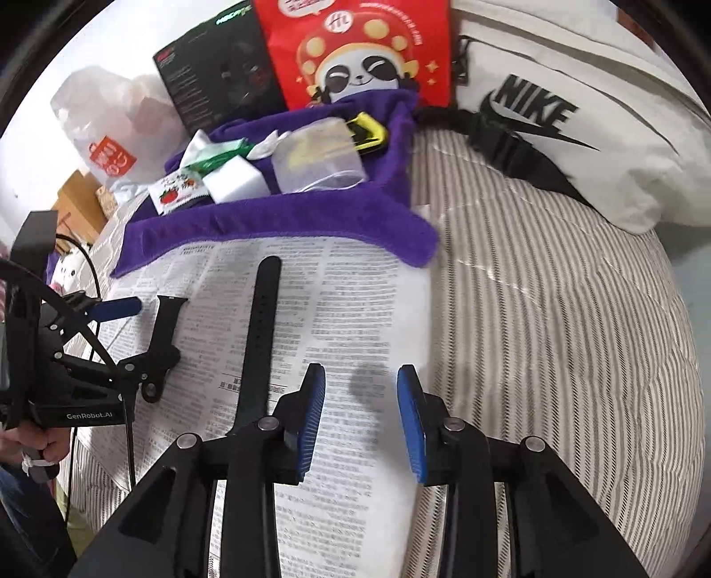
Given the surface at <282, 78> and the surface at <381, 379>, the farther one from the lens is the surface at <282, 78>.
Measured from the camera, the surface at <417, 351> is 147mm away.
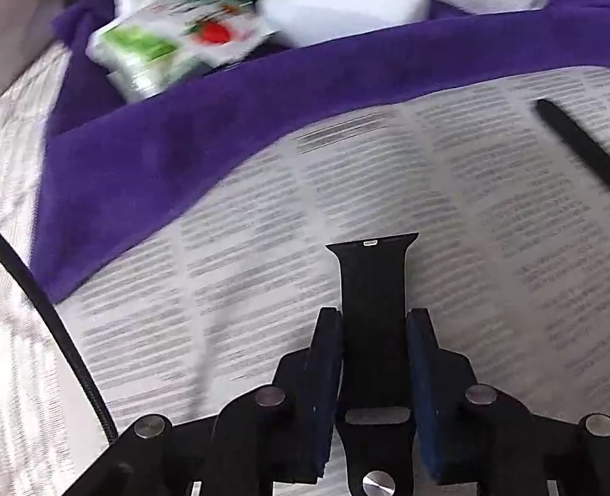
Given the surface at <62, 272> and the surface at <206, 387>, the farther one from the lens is the surface at <62, 272>.
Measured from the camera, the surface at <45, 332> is 155mm away.
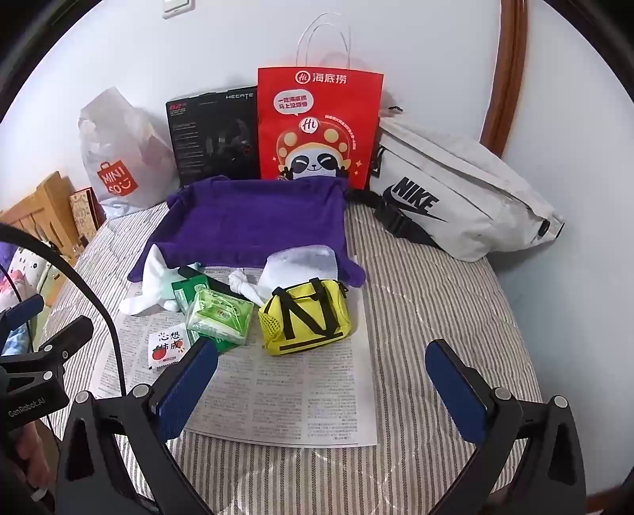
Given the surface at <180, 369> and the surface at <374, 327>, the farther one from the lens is the surface at <374, 327>.
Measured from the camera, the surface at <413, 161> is 394mm away.
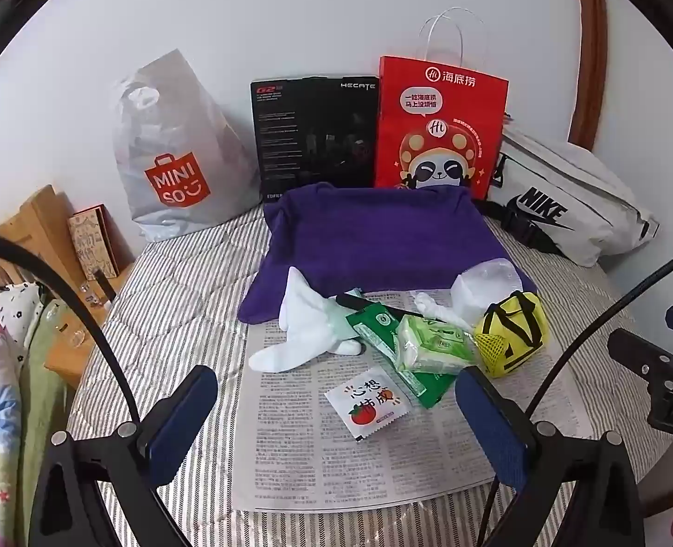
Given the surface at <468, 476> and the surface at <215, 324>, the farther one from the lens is the surface at <215, 324>.
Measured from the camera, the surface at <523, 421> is 64mm away.
